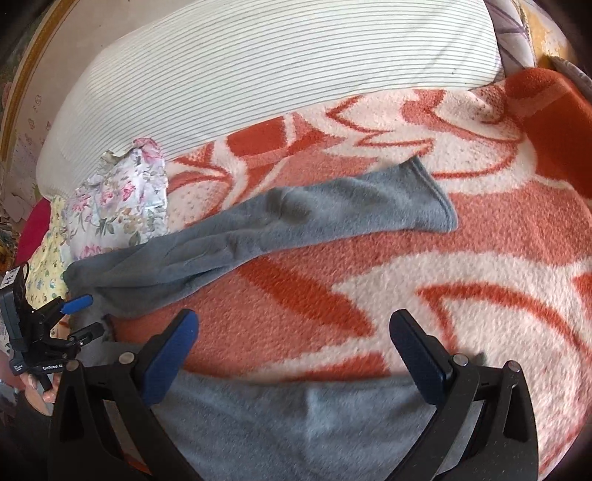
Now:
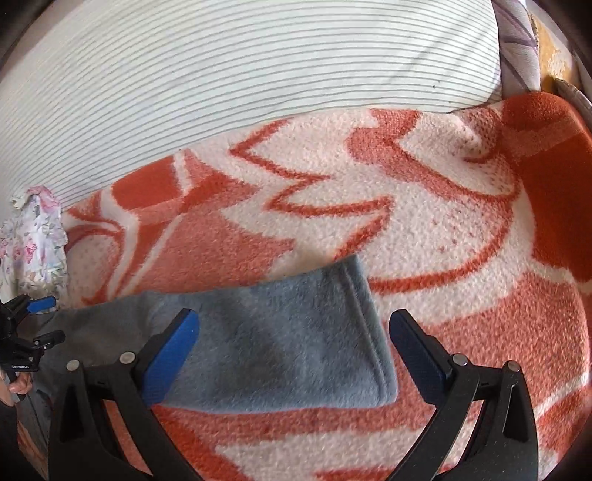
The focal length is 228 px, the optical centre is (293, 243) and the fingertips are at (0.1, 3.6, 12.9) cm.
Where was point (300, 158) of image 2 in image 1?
[372, 120]
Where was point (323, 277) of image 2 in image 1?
[400, 168]
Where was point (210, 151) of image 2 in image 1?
[312, 113]
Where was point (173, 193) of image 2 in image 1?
[279, 144]
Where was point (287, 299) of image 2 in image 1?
[380, 179]
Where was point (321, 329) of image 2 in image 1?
[404, 188]
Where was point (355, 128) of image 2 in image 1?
[405, 101]
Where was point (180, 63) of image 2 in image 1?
[289, 55]
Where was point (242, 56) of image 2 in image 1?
[330, 54]
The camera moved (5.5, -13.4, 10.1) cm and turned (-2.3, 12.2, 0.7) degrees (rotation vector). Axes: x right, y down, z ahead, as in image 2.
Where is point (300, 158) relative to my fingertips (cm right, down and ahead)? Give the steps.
In image 1: (372, 120)
Lens distortion: too large to triangulate
Depth ~ 26.2 cm
Right of the camera ~ 0.8 cm
Down from the camera ~ -10.3 cm
Offset = (right, down, depth) - fingertips = (0.8, -10.3, 26.2) - (0.1, 3.6, 12.9) = (0.7, -13.9, 13.3) cm
Would the fingertips close on that exact spot? no
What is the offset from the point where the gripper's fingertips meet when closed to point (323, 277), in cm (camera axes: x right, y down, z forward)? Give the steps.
In image 1: (400, 168)
Lens distortion: too large to triangulate
Depth ~ 17.5 cm
Right of the camera = (x - centre x) * depth / focal length = (323 - 293) * 17.5 / 228 = 2.3 cm
Down from the camera = (y - centre y) * depth / focal length = (277 - 243) * 17.5 / 228 = 2.6 cm
Offset = (right, down, depth) - fingertips = (2.3, 2.6, 17.5) - (0.1, 3.6, 12.9) = (2.2, -1.0, 4.6) cm
Would the fingertips close on that exact spot? no
